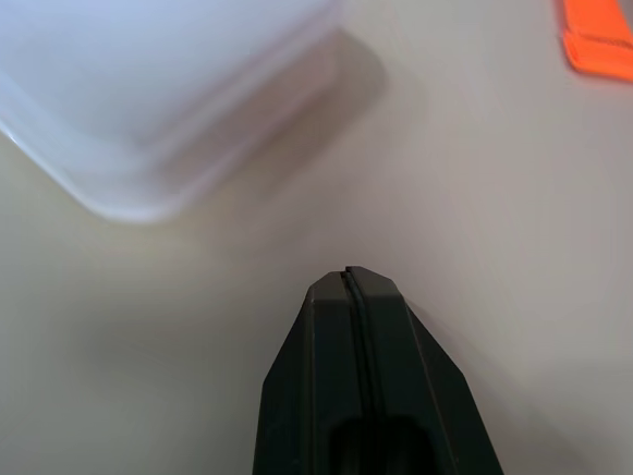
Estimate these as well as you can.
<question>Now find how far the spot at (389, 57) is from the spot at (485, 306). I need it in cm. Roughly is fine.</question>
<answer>Estimated: 8 centimetres.</answer>
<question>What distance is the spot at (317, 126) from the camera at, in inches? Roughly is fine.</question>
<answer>I'd say 5 inches.</answer>
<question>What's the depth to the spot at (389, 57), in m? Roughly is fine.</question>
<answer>Around 0.14 metres.</answer>
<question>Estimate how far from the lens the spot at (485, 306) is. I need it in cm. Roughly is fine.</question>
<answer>Roughly 10 centimetres.</answer>
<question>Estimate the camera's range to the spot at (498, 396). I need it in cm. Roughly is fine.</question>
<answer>9 centimetres from the camera.</answer>
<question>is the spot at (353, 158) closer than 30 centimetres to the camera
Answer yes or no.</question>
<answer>Yes.</answer>
